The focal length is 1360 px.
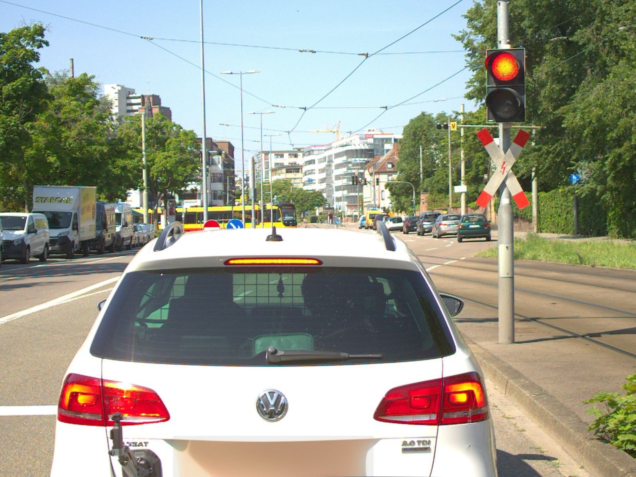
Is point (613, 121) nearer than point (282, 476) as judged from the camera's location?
No

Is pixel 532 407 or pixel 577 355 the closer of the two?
pixel 532 407

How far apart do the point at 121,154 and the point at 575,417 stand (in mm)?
67038

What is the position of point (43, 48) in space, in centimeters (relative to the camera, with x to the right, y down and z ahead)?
(-1126, -774, 5588)

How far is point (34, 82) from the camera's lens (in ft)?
181

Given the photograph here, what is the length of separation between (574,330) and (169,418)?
11.5m

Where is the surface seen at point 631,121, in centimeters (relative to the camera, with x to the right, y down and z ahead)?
(1192, -444, 5190)

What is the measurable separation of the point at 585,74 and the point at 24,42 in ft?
83.5

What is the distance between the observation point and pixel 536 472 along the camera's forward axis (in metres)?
8.00

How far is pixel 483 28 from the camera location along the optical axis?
6061 cm

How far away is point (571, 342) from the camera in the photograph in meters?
14.2

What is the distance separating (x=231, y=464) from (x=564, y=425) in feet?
15.7

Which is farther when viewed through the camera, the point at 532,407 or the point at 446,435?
the point at 532,407

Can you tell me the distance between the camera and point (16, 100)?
56146 millimetres

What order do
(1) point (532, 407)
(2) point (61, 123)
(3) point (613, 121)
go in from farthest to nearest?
(2) point (61, 123)
(3) point (613, 121)
(1) point (532, 407)

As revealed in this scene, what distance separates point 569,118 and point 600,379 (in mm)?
52112

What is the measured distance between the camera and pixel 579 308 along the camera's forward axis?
63.0 feet

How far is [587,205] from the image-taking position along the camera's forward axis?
6880cm

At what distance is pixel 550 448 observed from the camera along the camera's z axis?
8758 mm

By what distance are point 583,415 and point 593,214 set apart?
5980cm

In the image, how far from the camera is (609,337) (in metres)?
14.7

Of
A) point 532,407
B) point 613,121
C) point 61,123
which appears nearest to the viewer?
point 532,407

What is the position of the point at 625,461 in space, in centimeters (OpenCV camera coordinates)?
(173, 125, 768)
